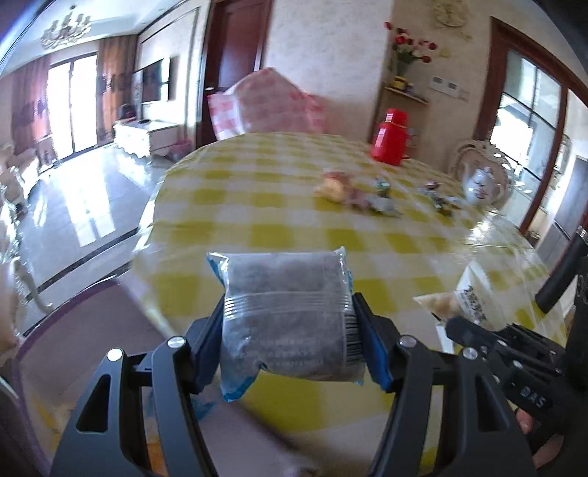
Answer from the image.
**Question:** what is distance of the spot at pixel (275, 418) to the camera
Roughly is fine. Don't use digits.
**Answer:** One hundred thirty-eight millimetres.

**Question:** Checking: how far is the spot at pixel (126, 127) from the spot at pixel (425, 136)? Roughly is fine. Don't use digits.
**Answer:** Four thousand thirty-four millimetres.

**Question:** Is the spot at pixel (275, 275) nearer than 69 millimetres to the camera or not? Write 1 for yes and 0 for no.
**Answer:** 0

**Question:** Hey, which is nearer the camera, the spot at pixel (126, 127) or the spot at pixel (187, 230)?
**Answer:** The spot at pixel (187, 230).

